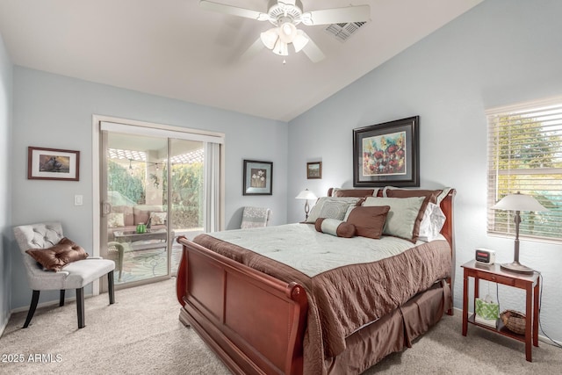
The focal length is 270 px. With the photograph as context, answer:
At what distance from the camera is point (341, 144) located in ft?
13.8

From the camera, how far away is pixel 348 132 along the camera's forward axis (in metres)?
4.09

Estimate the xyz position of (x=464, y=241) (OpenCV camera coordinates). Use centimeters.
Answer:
(194, 57, 287)

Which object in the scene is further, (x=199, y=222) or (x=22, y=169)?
(x=199, y=222)

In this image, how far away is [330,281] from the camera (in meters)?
1.56

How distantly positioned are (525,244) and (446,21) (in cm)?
243

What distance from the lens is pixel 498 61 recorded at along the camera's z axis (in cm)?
265

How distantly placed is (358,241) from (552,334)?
5.95 feet

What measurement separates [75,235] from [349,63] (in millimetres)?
3942

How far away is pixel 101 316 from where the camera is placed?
8.94 feet

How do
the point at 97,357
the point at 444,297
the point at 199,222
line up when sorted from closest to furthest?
1. the point at 97,357
2. the point at 444,297
3. the point at 199,222

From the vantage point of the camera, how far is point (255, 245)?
2201 mm

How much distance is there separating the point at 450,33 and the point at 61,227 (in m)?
4.84

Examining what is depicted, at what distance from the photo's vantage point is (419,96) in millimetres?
3271

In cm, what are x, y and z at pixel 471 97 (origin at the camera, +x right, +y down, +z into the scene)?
(198, -94, 283)

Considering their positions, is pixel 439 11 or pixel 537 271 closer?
pixel 537 271

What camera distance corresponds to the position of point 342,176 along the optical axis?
417cm

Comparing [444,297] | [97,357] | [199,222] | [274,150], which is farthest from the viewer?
[274,150]

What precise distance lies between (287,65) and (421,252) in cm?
260

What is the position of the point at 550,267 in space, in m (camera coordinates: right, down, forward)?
(2.34, 0.69, 2.36)

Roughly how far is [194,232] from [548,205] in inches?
162

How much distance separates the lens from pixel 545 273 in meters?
2.38

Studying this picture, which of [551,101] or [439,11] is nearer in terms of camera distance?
[551,101]
